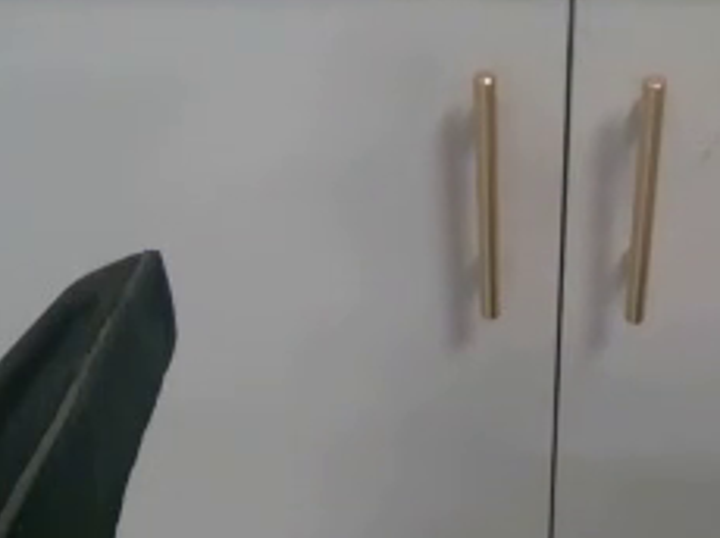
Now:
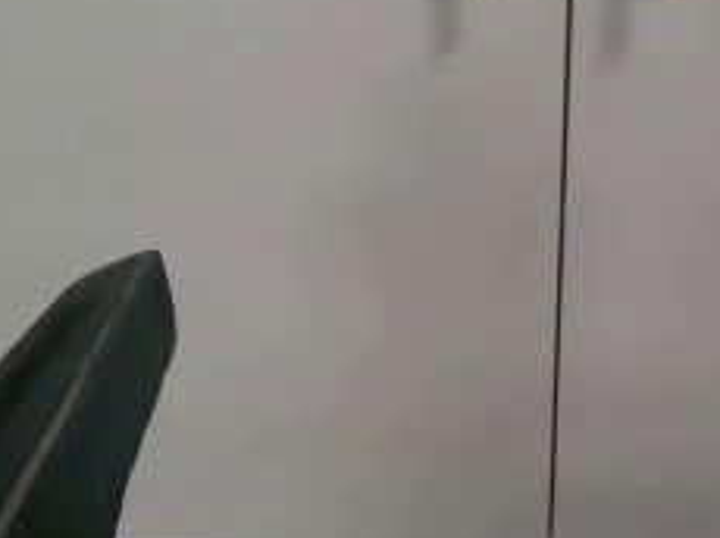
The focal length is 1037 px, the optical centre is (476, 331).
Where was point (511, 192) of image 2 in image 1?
[512, 437]
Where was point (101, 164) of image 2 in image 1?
[173, 412]
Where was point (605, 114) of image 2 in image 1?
[589, 386]
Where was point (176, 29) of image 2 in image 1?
[240, 325]
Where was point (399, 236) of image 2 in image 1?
[418, 465]
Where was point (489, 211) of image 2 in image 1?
[494, 449]
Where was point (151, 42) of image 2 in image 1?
[219, 333]
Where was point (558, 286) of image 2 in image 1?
[551, 500]
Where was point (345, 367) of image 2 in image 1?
out of view
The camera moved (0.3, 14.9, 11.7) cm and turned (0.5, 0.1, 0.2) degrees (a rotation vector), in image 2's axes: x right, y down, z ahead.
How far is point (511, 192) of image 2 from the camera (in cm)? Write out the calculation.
In image 1: (512, 437)
Lens distortion: small
Corrected for the turn = (512, 437) rotated by (-0.5, -0.1, -0.2) degrees = (511, 446)
Parallax in y = 446 - 192 = 254 px
Pixels from centre = 446 - 331 = 115 px
Depth = (focal length · move down - pixels from centre · move ahead) / parallax = (1037 · 14.9 - 115 · 11.7) / 254 = (15451.3 - 1345.5) / 254 = 14105.8 / 254 = 55.5 cm
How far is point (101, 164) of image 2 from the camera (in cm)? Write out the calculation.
In image 1: (173, 412)
Lens distortion: small
Corrected for the turn = (173, 412) rotated by (-0.5, -0.1, -0.2) degrees = (171, 422)
Parallax in y = 422 - 164 = 258 px
Pixels from centre = 422 - 331 = 91 px
Depth = (focal length · move down - pixels from centre · move ahead) / parallax = (1037 · 14.9 - 91 · 11.7) / 258 = (15451.3 - 1064.7) / 258 = 14386.6 / 258 = 55.8 cm
